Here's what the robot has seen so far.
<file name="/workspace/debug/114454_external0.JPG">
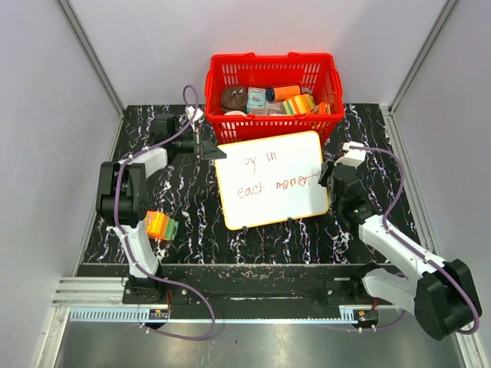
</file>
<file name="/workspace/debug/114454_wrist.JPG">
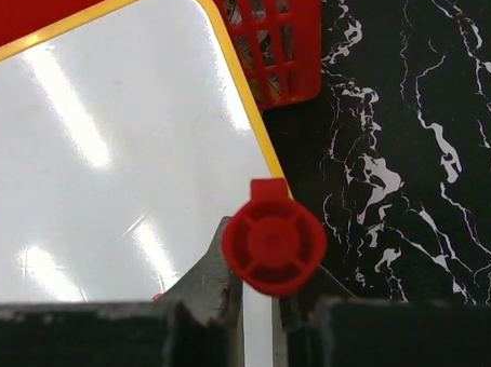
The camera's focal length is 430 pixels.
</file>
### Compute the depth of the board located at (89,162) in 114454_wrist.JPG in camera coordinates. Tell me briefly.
Depth: 0.212 m.

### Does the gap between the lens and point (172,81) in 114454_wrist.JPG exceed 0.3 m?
no

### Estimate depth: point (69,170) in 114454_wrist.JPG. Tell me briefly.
Somewhere near 0.214 m.

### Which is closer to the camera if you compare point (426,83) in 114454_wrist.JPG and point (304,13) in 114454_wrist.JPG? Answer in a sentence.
Point (304,13) in 114454_wrist.JPG is nearer.

